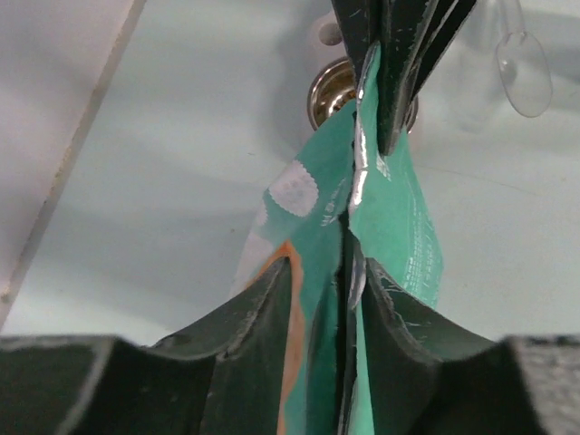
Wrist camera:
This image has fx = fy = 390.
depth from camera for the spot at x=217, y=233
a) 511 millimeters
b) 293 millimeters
a) 511 millimeters
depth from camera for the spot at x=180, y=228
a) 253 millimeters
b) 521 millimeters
b) 521 millimeters
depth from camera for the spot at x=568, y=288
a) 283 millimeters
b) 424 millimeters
b) 424 millimeters
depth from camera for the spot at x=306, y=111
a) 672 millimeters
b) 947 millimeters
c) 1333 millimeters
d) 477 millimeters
d) 477 millimeters
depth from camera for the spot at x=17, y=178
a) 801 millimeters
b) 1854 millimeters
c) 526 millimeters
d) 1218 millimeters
c) 526 millimeters
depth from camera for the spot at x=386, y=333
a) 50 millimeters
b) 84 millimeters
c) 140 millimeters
b) 84 millimeters
